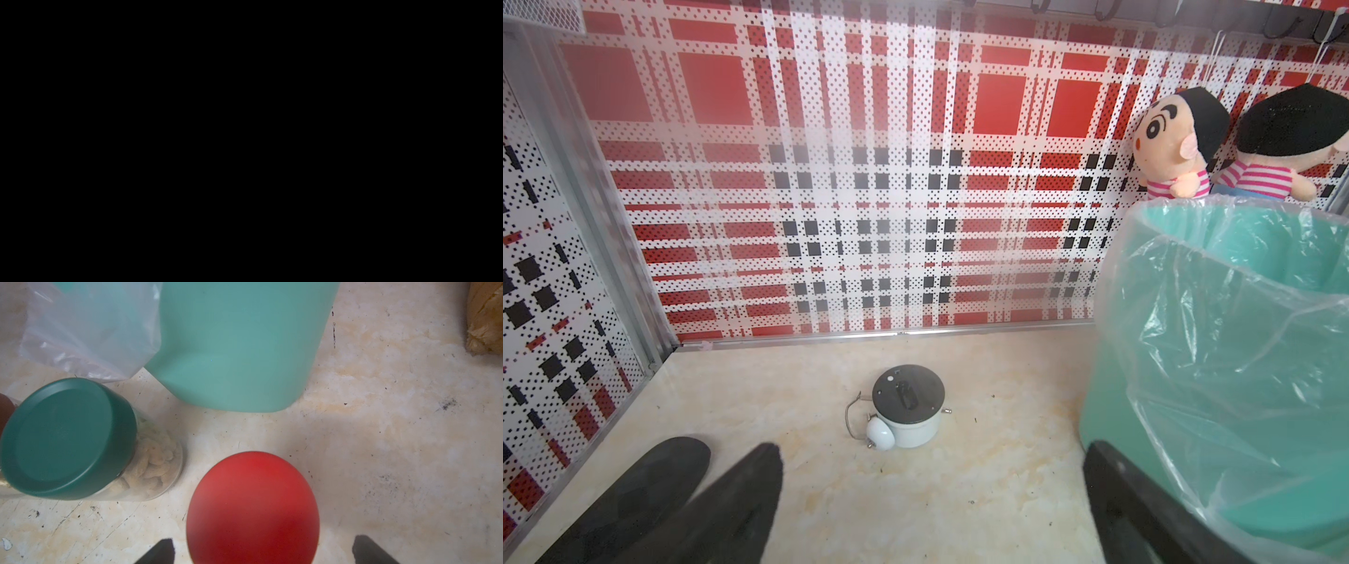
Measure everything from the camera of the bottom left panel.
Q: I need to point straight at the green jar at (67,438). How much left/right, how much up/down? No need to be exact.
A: left: 135 mm; up: 32 mm
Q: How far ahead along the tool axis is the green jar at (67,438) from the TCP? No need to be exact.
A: 57 mm
